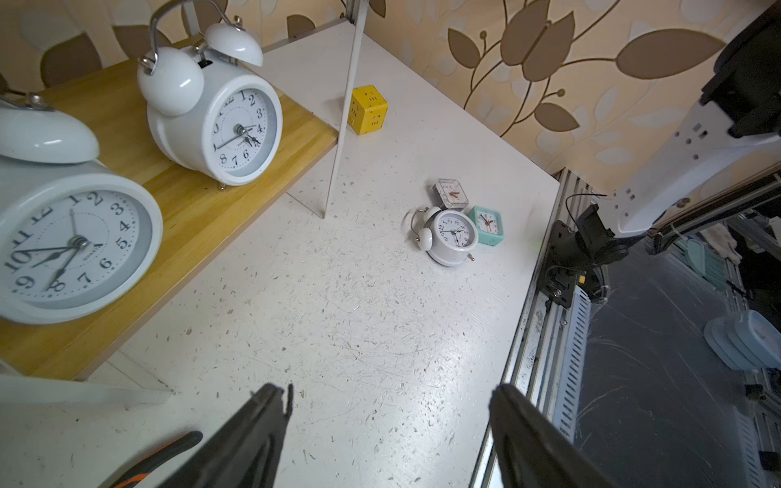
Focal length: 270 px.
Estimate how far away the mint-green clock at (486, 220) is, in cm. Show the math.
Physical size ≈ 7.3 cm
Edges: (481, 207), (496, 244)
Apparent size = √((496 - 481)² + (244 - 207)²) = 40 px
Depth = focal length · physical size / apparent size = 270 · 7.3 / 40 = 49.3 cm
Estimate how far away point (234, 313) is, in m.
0.34
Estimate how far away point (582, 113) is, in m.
0.65
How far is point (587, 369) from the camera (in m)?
0.46
